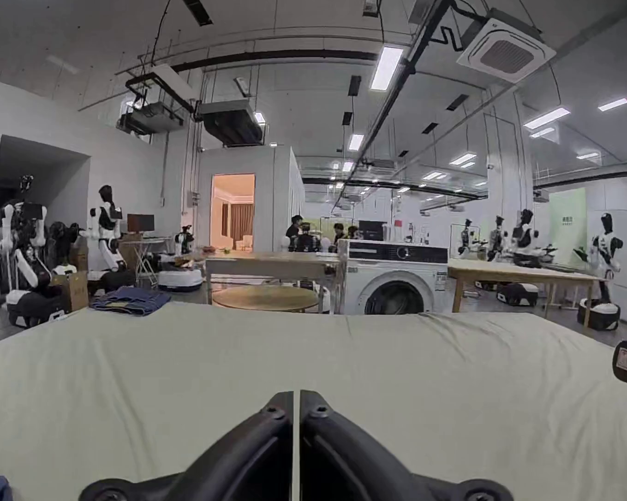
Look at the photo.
(1) Which has the larger distance to the camera, the surface at [430, 102] or the surface at [306, 121]? Tell me briefly.
Solution: The farther one is the surface at [306, 121].
(2) Looking at this photo, what's the depth of the surface at [123, 145]? Tell me briefly.
Solution: That's 4.30 metres.
(3) Report the depth value at the surface at [287, 218]. Tell me briefly.
Solution: Depth: 6.36 metres.
(4) Estimate, in the real 3D scene, the distance from the surface at [79, 302] to the surface at [123, 92]. Tell me briefly.
Solution: Around 5.10 metres, point to point.
(5) Along the camera's viewing axis, how much farther is the surface at [79, 302] than the surface at [148, 292]? Tell me briefly.
Solution: 1.13 metres farther.
